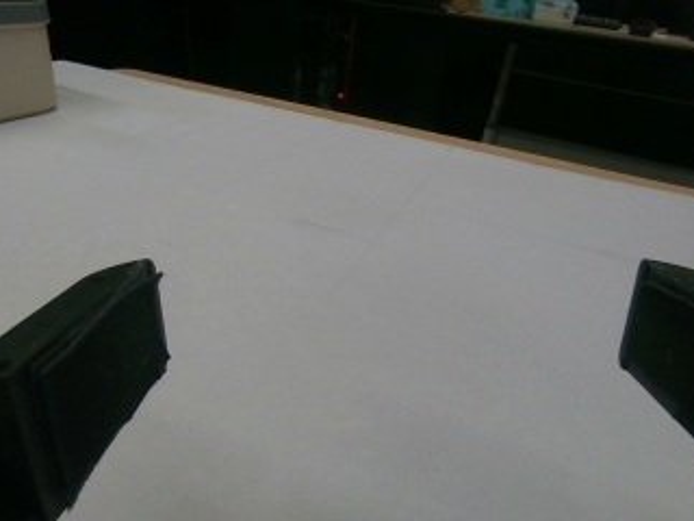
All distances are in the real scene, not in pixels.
The distance separating point [293, 74] and point [337, 443] is roughly 70.0 inches.
The distance between the lens and point [463, 376] is 8.5 inches.
The real-world distance between point [196, 116] and point [11, 263] is approximately 11.7 inches.
The range from the camera to point [293, 74] is 69.7 inches.
From the lens, point [337, 443] is about 7.1 inches away.
Along the camera's viewing axis, point [250, 205] is 13.5 inches out.
Of point [11, 263] and point [358, 142], the one nearer the lens is point [11, 263].
